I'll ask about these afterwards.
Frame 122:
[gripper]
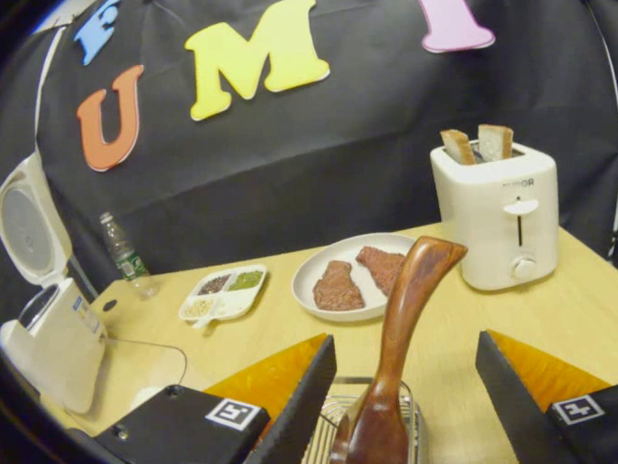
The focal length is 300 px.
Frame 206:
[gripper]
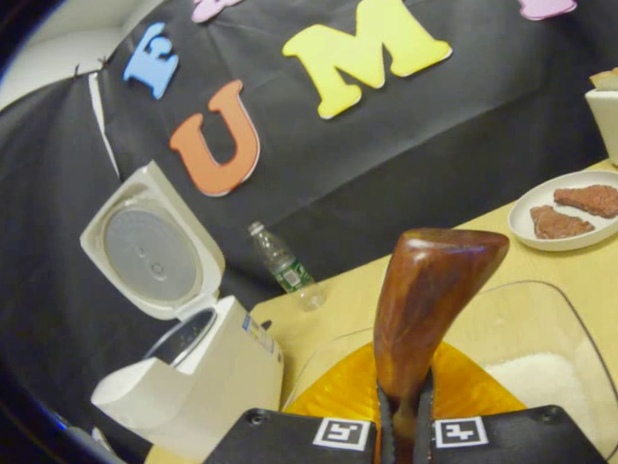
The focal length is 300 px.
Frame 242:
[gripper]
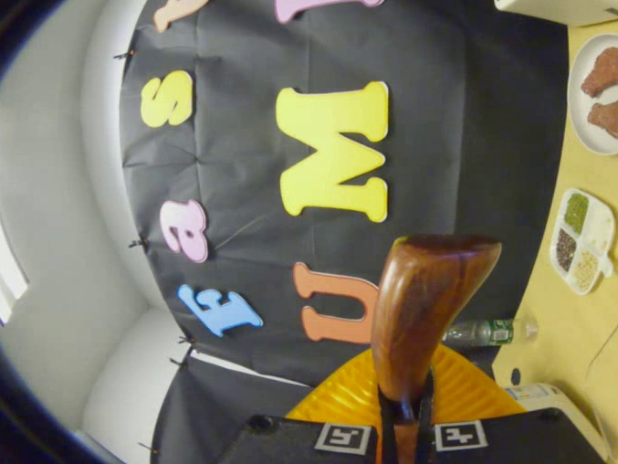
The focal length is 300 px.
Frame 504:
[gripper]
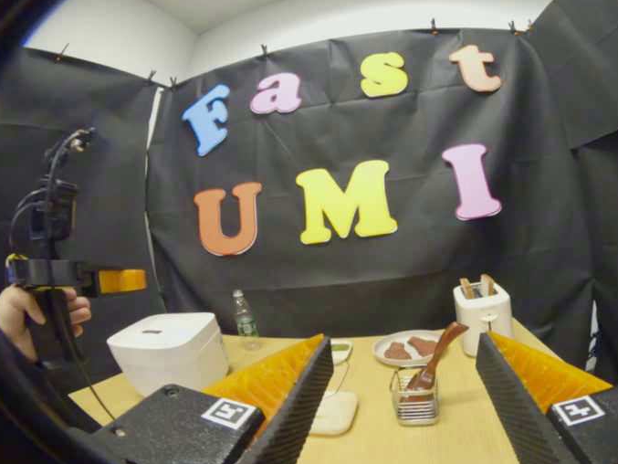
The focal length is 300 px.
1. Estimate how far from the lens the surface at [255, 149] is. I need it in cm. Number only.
119.0
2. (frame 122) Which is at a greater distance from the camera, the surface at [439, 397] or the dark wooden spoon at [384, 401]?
surface at [439, 397]
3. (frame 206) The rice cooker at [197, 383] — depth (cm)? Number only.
26.0
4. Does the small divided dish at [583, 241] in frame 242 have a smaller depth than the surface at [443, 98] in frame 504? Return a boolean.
true
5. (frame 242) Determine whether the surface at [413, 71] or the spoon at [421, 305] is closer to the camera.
spoon at [421, 305]
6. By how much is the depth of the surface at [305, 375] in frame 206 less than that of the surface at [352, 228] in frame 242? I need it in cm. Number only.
35.0
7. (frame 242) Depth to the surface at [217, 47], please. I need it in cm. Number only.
66.6
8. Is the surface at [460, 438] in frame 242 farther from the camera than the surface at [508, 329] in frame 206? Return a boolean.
false
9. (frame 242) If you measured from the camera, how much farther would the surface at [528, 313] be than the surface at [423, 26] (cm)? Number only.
7.0
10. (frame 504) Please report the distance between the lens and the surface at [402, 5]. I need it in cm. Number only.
127.3
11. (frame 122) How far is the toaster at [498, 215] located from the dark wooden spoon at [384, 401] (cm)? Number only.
22.8
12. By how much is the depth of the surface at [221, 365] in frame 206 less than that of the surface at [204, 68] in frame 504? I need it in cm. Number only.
154.2
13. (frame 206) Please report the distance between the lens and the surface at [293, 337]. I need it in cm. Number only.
54.2
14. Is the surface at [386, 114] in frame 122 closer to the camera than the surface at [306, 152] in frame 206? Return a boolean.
true
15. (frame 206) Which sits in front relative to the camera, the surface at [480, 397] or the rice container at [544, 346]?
surface at [480, 397]
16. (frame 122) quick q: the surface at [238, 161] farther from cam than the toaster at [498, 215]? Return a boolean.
true
